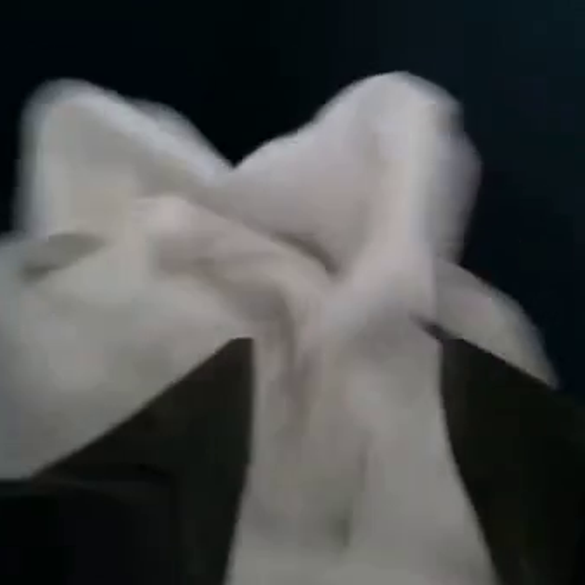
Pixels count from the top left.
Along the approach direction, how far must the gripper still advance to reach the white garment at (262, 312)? Looks like 3.4 cm.
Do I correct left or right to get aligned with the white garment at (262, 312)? Left, that's it.
